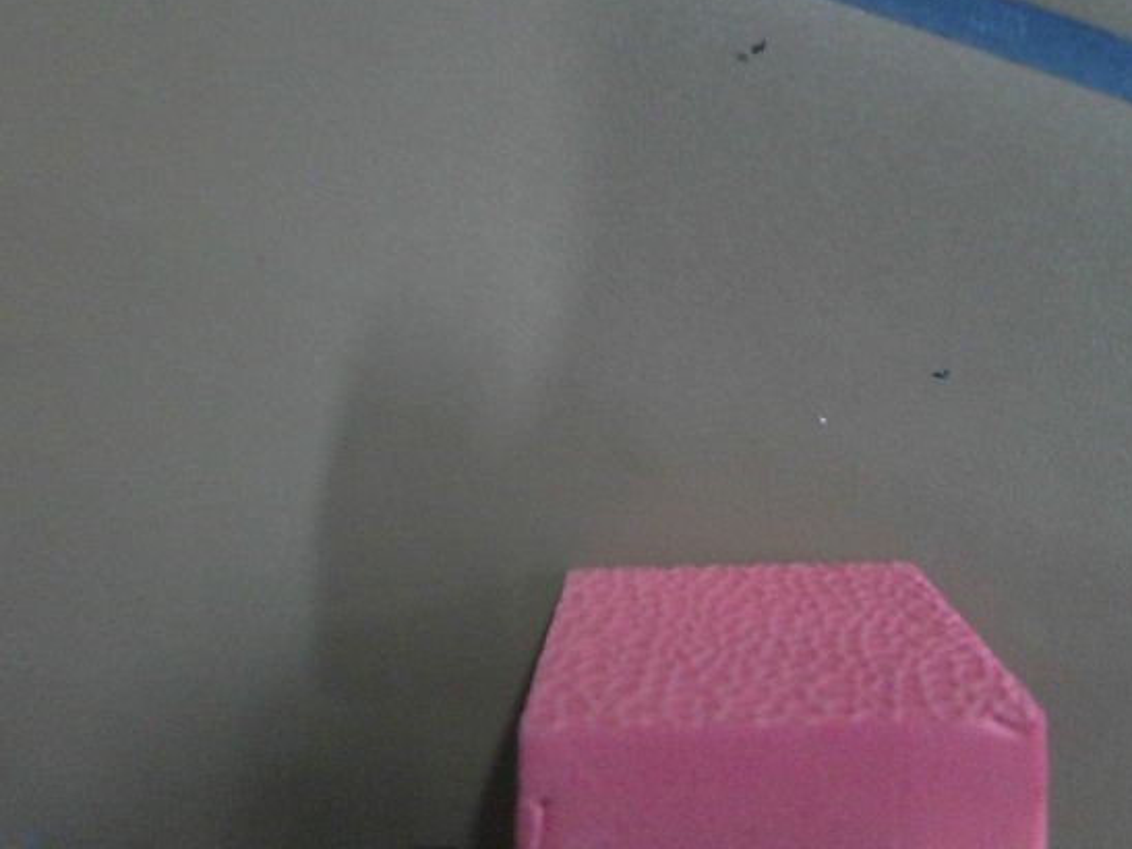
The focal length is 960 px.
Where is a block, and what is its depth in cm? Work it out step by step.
Location: (801, 705)
Opposite edges: (526, 706), (1035, 706)
Apparent size = 1035 - 526 = 509 px
Real size ≈ 6.0 cm
Distance = focal length * real size / apparent size = 960 * 6.0 / 509 = 11.3 cm
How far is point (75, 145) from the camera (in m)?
0.163
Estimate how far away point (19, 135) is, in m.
0.163
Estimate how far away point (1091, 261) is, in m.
0.167
